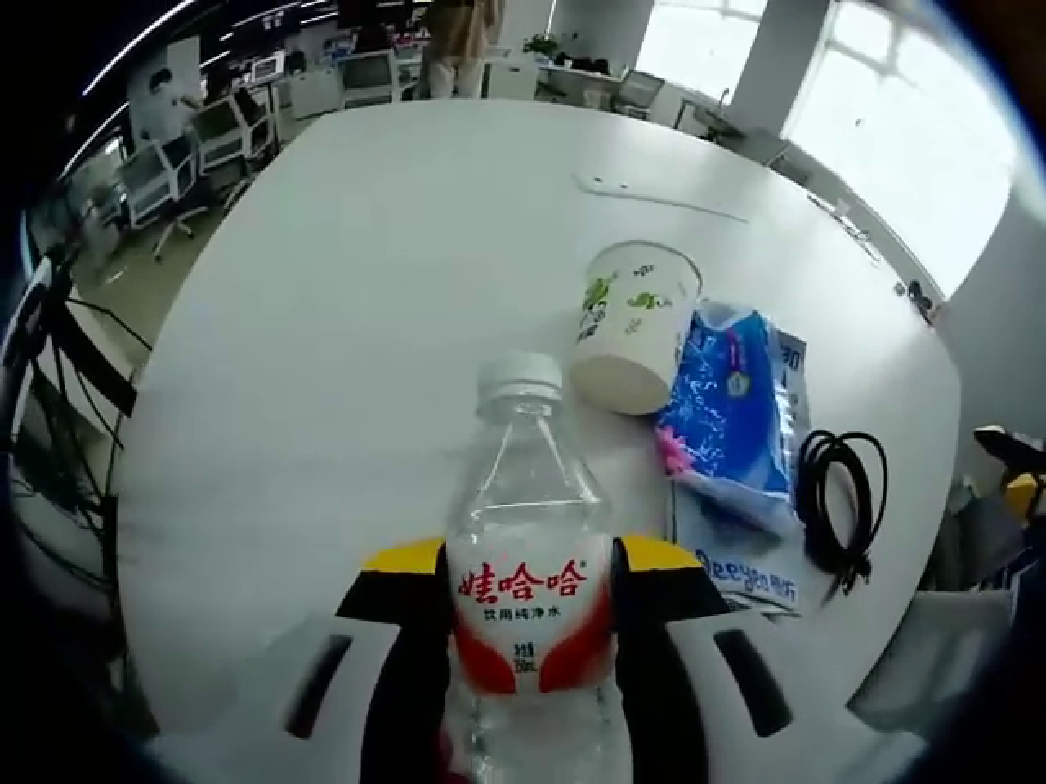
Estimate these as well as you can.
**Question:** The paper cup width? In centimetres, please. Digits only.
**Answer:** 5.2

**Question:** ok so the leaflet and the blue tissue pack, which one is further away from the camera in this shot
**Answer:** blue tissue pack

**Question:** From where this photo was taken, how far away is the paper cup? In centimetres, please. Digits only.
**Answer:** 15.1

